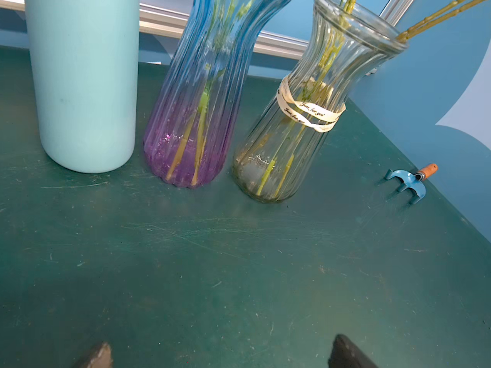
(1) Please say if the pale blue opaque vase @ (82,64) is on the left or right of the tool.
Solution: left
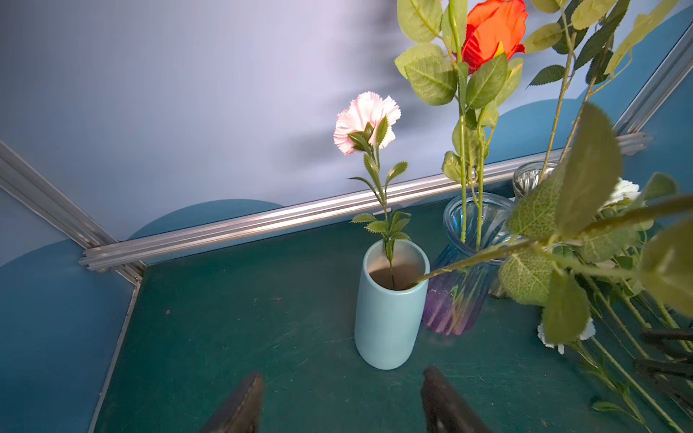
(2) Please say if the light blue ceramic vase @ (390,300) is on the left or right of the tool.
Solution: right
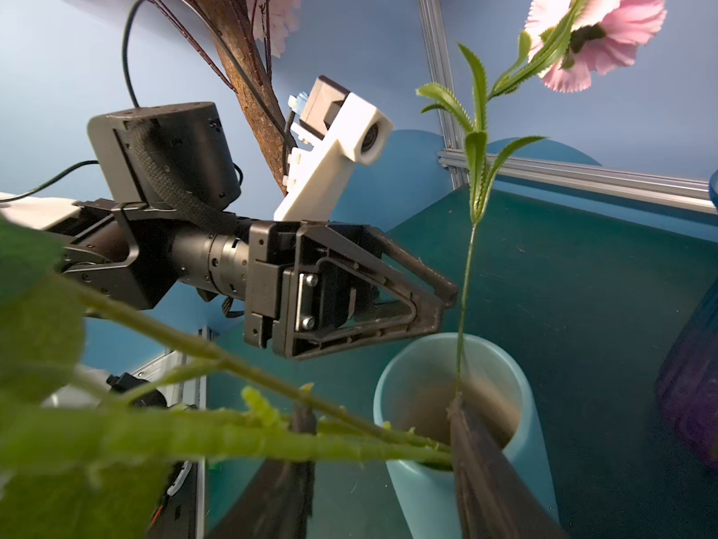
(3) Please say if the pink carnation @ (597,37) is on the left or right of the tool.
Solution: right
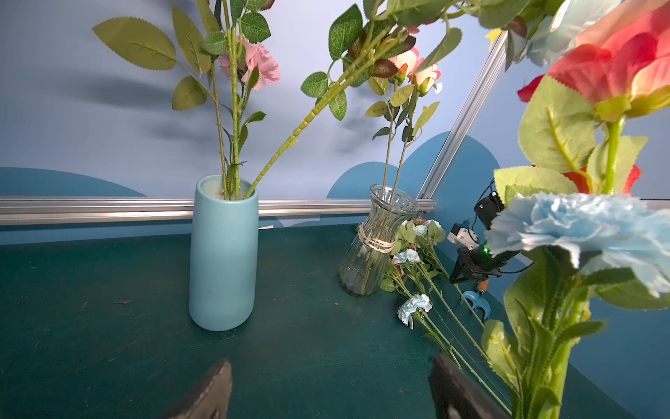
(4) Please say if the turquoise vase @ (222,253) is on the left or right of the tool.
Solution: left
